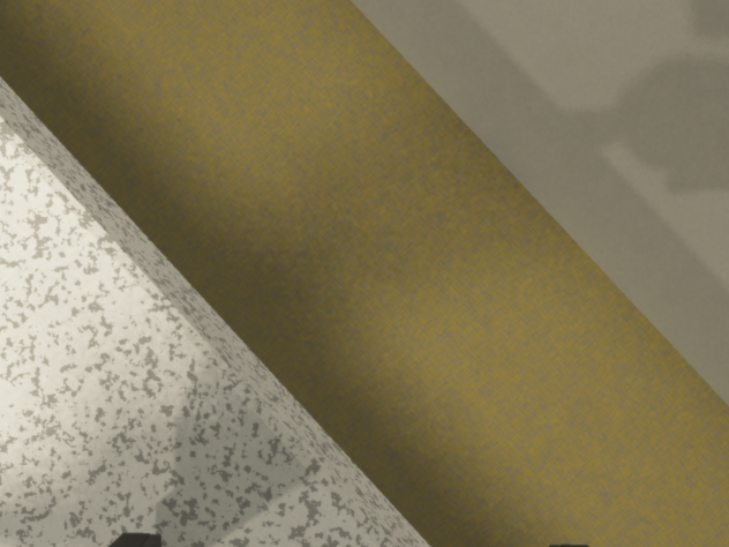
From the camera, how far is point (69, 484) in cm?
14.8

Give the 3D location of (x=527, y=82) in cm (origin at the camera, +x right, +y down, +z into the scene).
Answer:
(14.0, -16.4, 59.5)

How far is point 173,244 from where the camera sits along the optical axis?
0.886m

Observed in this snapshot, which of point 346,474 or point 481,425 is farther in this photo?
point 481,425

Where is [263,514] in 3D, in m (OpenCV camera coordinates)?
(-0.021, 0.051, 0.147)

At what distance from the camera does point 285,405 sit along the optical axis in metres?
0.162

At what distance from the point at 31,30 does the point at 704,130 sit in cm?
82.3

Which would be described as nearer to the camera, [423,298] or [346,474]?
[346,474]

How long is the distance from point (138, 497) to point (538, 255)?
0.775m

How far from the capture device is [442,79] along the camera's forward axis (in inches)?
31.72

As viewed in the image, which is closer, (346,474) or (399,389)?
(346,474)

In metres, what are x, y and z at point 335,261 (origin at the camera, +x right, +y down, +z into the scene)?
(-0.038, -0.015, 0.880)

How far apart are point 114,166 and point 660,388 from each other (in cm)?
74.8

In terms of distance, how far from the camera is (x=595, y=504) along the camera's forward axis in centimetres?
87.1

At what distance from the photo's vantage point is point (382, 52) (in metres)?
0.876

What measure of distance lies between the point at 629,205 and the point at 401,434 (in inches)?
16.38

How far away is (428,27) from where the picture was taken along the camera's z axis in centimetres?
70.2

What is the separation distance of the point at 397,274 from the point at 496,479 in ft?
0.947

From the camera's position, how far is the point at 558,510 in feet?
2.863

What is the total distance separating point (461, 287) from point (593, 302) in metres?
0.166

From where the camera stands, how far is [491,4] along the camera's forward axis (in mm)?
532
